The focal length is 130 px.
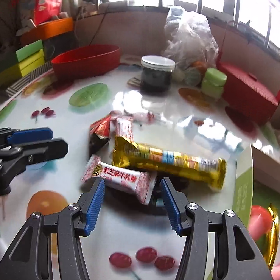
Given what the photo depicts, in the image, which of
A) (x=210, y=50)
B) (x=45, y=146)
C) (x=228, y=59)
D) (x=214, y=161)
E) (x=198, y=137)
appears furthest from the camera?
(x=228, y=59)

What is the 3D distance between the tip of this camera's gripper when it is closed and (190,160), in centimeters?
6.4

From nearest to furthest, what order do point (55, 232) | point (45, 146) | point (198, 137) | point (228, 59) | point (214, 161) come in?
point (55, 232)
point (45, 146)
point (214, 161)
point (198, 137)
point (228, 59)

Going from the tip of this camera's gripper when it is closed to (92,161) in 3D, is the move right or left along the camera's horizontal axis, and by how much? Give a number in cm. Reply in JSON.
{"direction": "left", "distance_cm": 4.2}

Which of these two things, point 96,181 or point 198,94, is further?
point 198,94

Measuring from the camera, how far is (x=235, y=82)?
0.226 meters

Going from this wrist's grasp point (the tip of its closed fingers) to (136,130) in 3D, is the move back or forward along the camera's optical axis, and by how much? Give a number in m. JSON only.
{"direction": "forward", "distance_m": 0.057}

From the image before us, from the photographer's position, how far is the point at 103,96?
0.775 feet

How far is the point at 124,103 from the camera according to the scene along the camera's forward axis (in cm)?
22.4

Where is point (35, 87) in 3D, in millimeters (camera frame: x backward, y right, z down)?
(-282, -310, -165)

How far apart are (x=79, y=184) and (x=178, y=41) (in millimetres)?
348

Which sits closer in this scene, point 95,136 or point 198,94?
point 95,136

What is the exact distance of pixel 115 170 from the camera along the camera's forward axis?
121mm

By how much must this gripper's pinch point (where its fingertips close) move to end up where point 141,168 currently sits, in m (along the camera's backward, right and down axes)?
(-0.004, 0.009, -0.014)

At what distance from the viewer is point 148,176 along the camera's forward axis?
12.6 cm

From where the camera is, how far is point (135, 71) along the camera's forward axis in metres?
0.325

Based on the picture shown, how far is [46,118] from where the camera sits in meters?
0.194

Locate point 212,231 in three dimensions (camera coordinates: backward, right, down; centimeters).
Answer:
(-6.2, 5.0, 5.9)

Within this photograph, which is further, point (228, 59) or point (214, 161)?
point (228, 59)

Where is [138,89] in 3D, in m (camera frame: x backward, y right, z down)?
(-0.259, -0.001, -0.104)

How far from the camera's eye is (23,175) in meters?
0.124

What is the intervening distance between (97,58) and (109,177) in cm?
28.8

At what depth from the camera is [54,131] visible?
0.581 ft

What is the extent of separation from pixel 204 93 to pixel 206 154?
17.1cm

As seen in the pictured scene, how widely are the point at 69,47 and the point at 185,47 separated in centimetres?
55.5

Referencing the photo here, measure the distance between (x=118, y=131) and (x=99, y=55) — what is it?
0.768ft

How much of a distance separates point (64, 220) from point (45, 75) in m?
0.488
